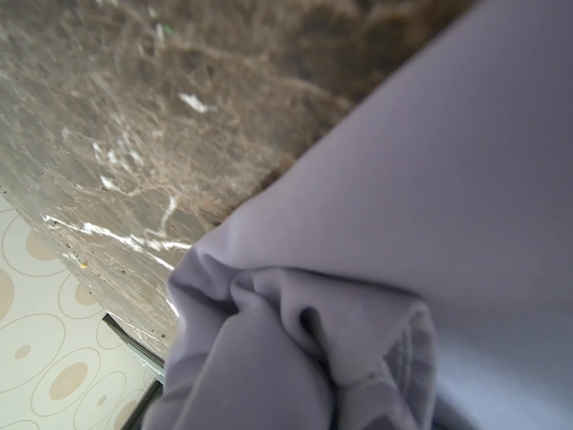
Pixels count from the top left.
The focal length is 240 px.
Prompt: Tell me how far into the scene point [95, 122] sits, measured from the camera.
Response: Depth: 74 mm.

Prompt: Which of point [115, 66] and point [19, 249] is at the greater distance from the camera?
Response: That would be point [19, 249].

Prompt: From this vantage point, how far off is point [171, 332]?
Response: That's 208 mm.

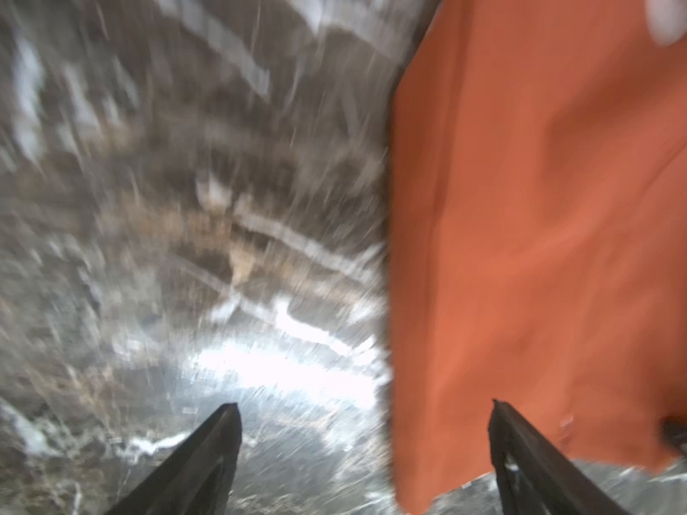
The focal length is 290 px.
Prompt: Tell me how far into the scene point [516, 172] sits, measured from the camera.
Response: Depth: 159 mm.

Prompt: Which of point [235, 157] and point [314, 471] is at the greater distance from the camera?
Response: That would be point [314, 471].

Prompt: From this vantage point, how far off is point [340, 235]?
Response: That's 171 mm.

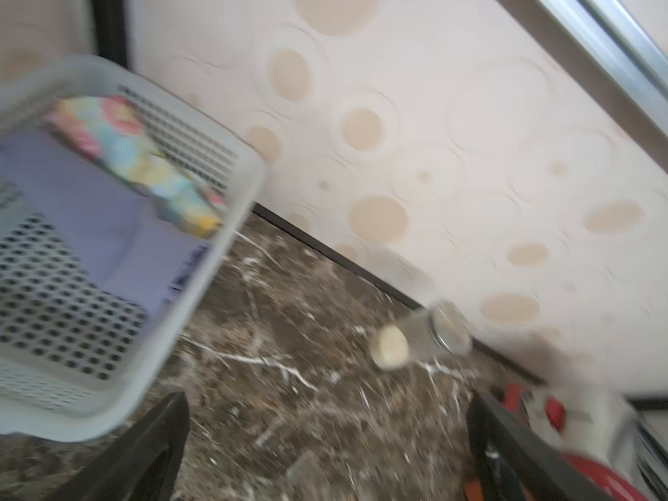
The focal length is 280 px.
Prompt: Tell me how far into the scene point [643, 266] sits, measured from the camera.
Response: Depth: 423 mm.

Prompt: Which of point [630, 422] and point [212, 25] is at the greater distance from the camera?
Response: That would be point [630, 422].

Prompt: From this vantage point, how far off is point [148, 469]?
Response: That's 75 mm.

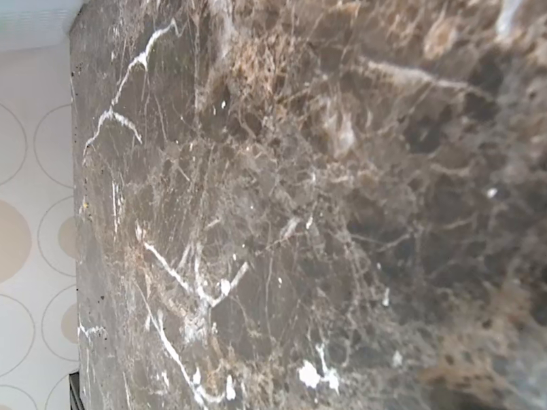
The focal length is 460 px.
Prompt: Tell me how far into the scene point [435, 267] sits, measured from the camera.
Response: Depth: 96 mm.

Prompt: Which of point [206, 317] and point [454, 82] is at the greater distance from the camera?
Response: That would be point [206, 317].

Prompt: From this vantage point, how far off is point [342, 403]?
Response: That's 125 mm.

